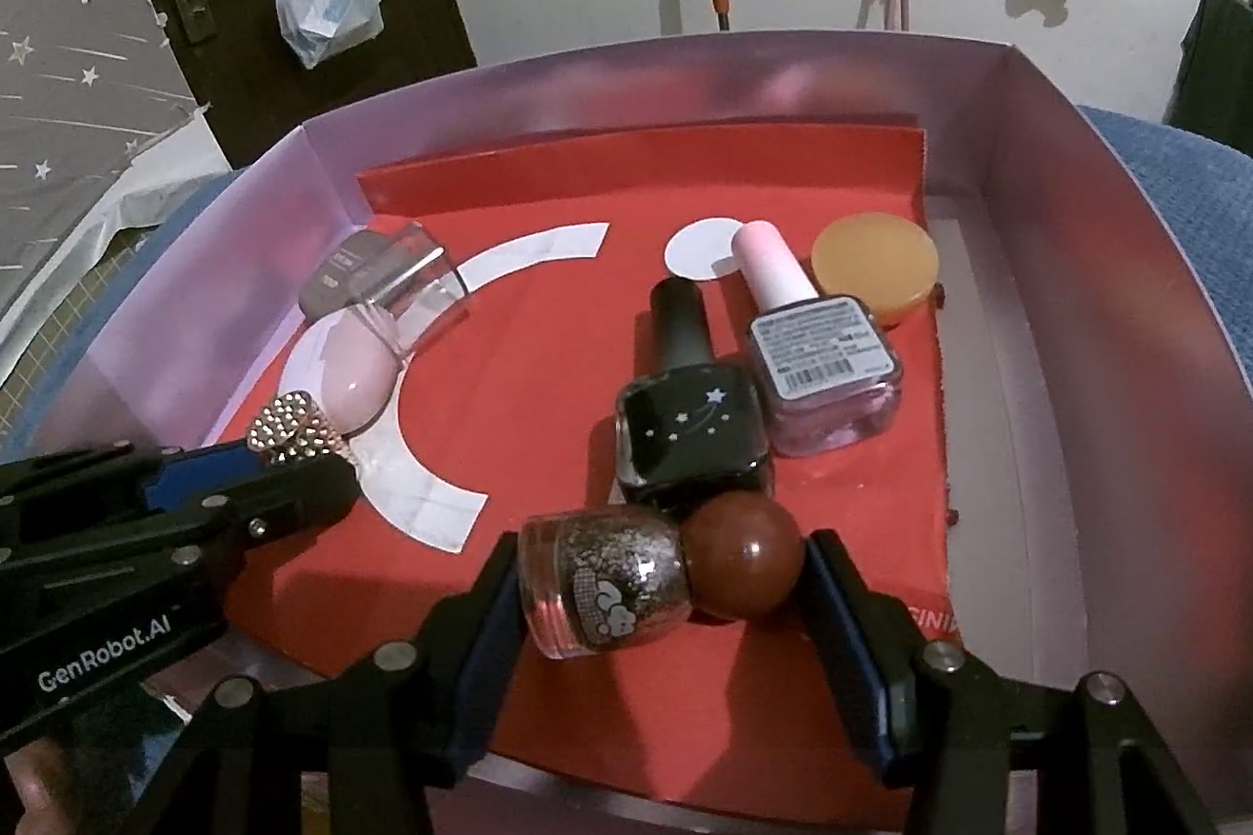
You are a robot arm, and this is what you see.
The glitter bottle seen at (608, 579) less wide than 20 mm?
No.

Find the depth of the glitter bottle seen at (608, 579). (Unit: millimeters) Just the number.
102

